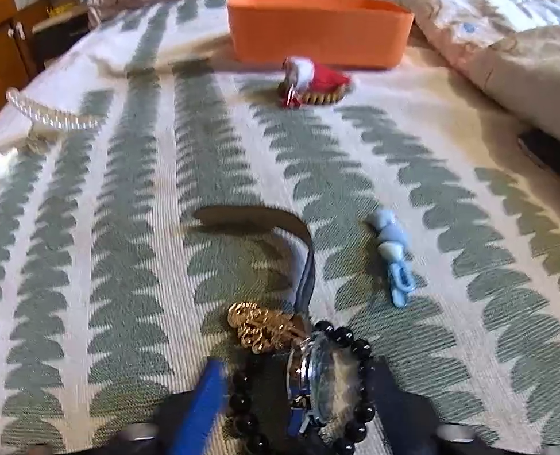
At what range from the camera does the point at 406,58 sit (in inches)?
15.06

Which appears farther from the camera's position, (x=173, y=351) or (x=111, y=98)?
(x=111, y=98)

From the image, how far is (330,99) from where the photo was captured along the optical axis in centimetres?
27.8

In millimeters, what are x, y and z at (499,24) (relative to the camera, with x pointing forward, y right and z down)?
(332, 268, -268)

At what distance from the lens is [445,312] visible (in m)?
0.15

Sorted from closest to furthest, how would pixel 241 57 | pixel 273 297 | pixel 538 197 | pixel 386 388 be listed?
pixel 386 388, pixel 273 297, pixel 538 197, pixel 241 57

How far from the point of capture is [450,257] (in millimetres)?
171

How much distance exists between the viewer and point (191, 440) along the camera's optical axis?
2.94 inches

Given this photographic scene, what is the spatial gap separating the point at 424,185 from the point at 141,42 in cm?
55.1

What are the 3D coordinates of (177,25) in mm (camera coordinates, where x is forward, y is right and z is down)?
(580, -195, -389)

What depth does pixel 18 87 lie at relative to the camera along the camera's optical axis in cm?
122.2

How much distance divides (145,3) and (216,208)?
35.62 inches

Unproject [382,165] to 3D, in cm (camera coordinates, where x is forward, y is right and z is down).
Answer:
(21.5, 6.3, -4.0)

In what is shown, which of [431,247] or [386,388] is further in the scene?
[431,247]

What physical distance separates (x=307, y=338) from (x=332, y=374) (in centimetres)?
2.1

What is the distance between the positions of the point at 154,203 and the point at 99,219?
0.138ft

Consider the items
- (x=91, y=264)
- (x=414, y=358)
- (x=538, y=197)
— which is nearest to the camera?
(x=414, y=358)

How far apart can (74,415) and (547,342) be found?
0.771 ft

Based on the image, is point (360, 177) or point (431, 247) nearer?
point (431, 247)

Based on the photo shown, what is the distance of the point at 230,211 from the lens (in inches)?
7.53

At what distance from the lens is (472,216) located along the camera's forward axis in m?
0.19

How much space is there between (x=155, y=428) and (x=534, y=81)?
362 mm

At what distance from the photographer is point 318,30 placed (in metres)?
0.31
